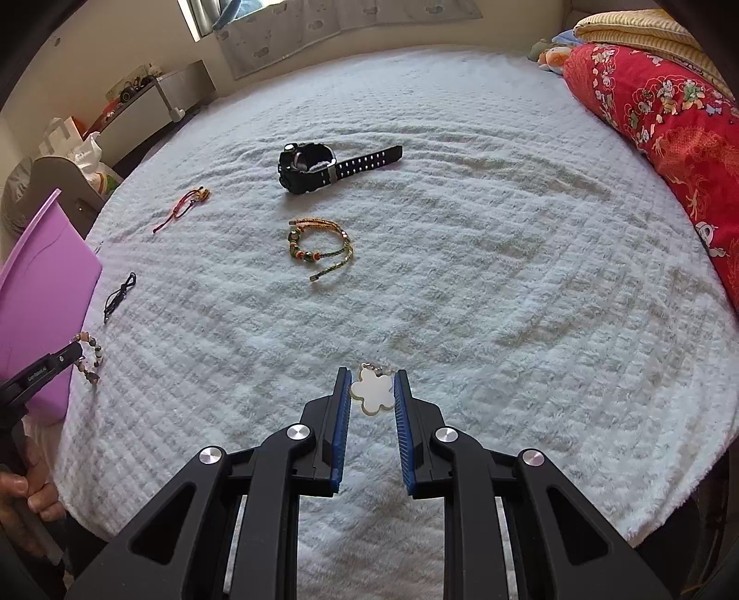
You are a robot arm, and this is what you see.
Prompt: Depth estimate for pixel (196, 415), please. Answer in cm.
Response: About 17 centimeters.

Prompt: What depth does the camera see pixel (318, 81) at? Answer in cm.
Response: Looks like 60 centimeters.

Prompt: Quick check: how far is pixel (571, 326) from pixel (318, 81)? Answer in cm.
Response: Roughly 86 centimeters in a straight line.

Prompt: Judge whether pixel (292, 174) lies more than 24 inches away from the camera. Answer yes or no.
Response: No

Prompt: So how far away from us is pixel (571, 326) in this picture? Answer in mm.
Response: About 156 millimeters from the camera.

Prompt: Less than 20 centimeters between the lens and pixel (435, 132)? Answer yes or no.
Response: No

